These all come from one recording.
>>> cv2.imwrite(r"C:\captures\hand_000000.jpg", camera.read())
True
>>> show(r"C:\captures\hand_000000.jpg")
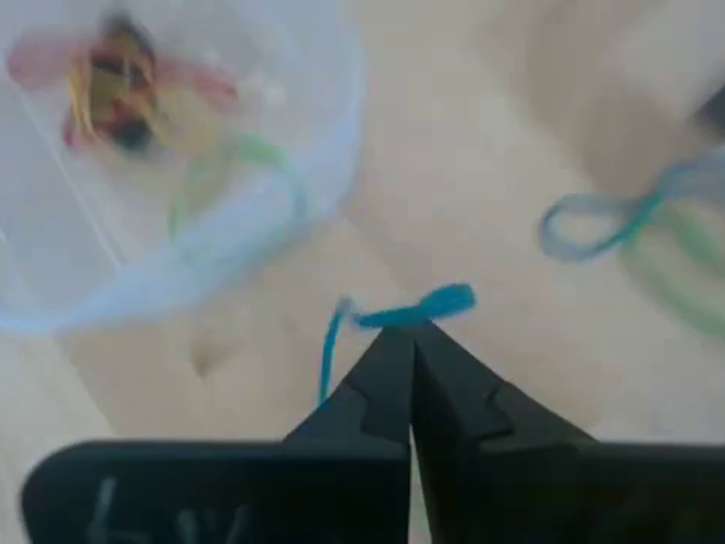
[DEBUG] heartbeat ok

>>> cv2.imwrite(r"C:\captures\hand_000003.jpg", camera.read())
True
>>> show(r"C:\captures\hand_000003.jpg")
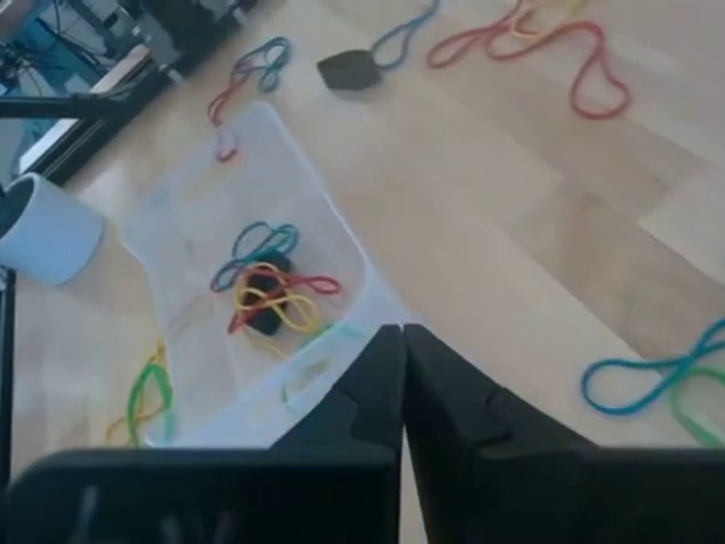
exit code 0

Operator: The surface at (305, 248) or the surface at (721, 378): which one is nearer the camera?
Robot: the surface at (721, 378)
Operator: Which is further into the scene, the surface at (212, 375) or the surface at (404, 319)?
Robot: the surface at (212, 375)
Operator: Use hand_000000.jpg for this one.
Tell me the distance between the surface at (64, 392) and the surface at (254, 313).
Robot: 0.095 meters
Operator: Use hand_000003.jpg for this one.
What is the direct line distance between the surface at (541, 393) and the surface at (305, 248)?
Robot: 0.190 meters
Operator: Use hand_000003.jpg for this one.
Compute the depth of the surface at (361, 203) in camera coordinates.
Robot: 0.351 meters
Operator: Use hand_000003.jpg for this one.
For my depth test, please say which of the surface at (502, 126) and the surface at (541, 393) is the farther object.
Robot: the surface at (502, 126)
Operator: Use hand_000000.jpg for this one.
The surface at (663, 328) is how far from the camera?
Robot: 0.202 meters
